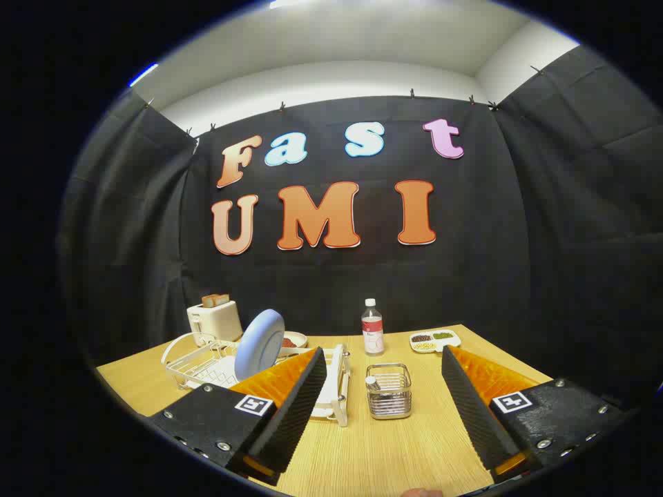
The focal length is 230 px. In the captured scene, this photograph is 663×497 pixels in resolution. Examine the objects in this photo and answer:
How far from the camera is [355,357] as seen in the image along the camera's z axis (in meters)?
0.576

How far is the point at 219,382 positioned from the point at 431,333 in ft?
2.169

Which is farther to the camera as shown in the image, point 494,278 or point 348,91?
point 348,91

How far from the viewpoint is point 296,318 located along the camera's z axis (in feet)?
2.939

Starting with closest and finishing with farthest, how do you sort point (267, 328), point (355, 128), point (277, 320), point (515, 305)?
point (267, 328) < point (277, 320) < point (515, 305) < point (355, 128)

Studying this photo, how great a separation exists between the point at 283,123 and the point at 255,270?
0.856 meters

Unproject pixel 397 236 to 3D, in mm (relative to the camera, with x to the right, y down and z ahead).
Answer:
(251, -55, 842)

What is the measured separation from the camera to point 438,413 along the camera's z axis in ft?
0.838

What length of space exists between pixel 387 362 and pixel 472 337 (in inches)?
11.66

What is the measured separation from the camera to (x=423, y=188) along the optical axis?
2.741 ft

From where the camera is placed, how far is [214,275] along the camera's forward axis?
0.997 meters

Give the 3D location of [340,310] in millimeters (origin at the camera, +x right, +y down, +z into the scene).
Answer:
(30, 277, 861)

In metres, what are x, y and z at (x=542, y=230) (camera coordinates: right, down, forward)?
(0.818, -0.096, 0.603)

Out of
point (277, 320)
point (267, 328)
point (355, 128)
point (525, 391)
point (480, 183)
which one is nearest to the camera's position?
point (525, 391)

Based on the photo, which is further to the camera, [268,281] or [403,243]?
[268,281]

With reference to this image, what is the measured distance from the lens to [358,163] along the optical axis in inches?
35.49

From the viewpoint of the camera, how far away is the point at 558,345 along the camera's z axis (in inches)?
17.72

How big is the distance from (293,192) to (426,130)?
2.260ft

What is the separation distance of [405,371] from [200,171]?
1.361m

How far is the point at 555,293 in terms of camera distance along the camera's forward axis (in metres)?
0.521

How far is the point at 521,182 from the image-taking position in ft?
2.280

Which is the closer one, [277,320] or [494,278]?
[277,320]

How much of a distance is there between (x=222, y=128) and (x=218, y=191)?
21.08 inches
